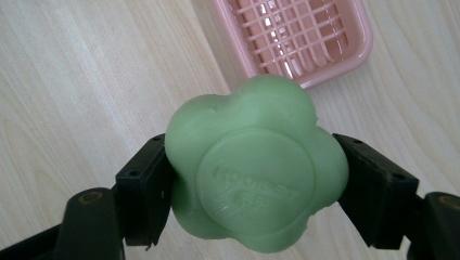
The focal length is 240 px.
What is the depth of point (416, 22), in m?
0.18
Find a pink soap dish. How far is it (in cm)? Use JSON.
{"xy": [301, 40], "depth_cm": 16.2}
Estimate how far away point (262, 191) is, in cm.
7.0
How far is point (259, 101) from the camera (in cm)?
6.7
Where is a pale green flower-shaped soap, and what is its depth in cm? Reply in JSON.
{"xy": [259, 164], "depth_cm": 6.8}
